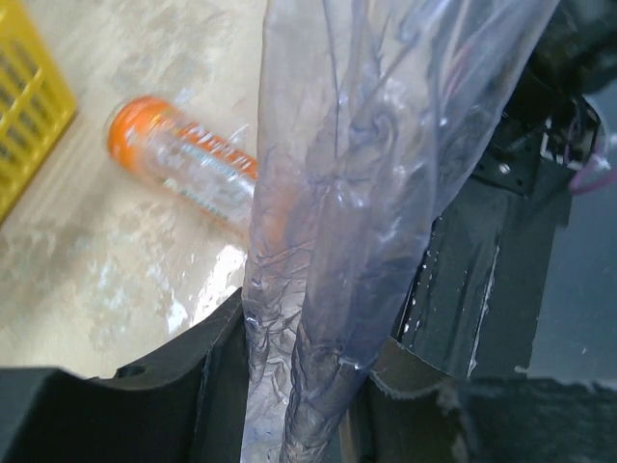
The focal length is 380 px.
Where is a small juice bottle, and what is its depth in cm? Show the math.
Pixel: (155, 142)
Edges: (170, 189), (205, 129)
Size in pixels = √((205 − 170)² + (189 − 129)²) = 69 px
Actual size ≈ 5.4 cm
Depth = focal length × actual size ÷ size in pixels = 380 × 5.4 ÷ 69 = 29.7 cm
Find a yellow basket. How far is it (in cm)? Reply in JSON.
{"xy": [37, 101], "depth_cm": 28.2}
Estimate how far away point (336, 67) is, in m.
0.068
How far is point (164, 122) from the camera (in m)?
0.282
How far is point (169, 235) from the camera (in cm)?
32.1
